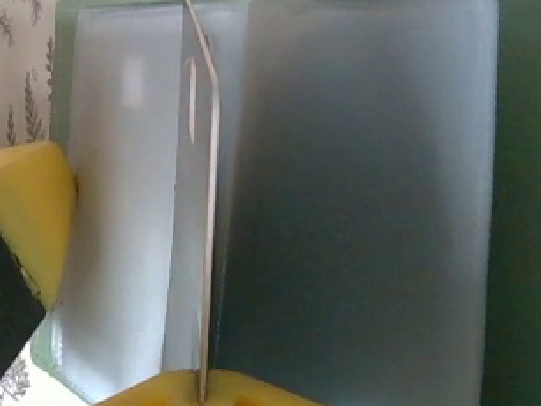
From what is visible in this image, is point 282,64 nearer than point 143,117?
Yes

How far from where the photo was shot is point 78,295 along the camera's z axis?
0.170 m

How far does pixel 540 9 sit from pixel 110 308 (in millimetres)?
110

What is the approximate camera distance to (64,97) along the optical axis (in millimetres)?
176

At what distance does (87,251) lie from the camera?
0.544 ft

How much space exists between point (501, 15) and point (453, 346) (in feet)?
0.141

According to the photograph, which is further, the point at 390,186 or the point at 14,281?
the point at 14,281

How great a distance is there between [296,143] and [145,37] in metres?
0.053

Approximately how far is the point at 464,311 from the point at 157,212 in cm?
7.2

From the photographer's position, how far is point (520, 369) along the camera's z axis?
3.69 inches

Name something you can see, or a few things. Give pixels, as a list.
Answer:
- thin pale leaf (203, 179)

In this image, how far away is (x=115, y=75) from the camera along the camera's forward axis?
15.6 cm

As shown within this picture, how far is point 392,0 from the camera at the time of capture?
0.097 metres

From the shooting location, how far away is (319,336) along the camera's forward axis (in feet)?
0.350

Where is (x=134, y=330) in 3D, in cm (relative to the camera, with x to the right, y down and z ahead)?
(-3.0, 2.7, 14.9)

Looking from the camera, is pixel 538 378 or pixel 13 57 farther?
pixel 13 57

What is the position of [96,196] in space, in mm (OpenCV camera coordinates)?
(-42, -1, 163)

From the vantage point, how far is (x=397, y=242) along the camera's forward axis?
0.097 m
